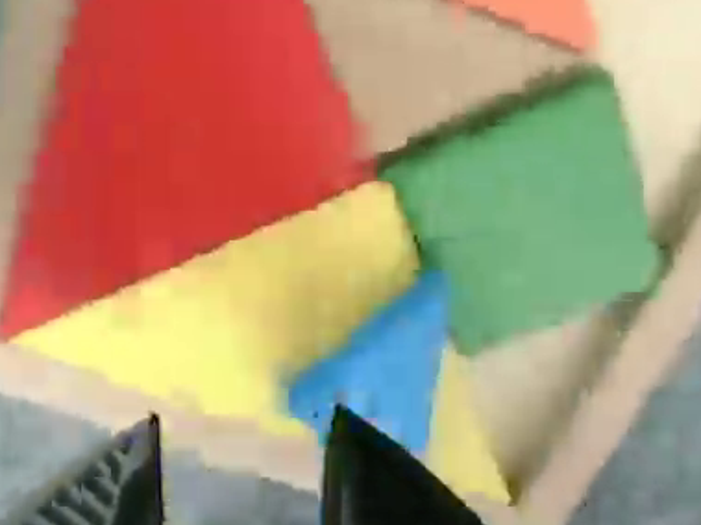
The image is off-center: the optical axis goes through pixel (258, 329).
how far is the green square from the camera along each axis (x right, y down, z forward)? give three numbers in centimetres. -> (4.2, -2.0, 13.1)
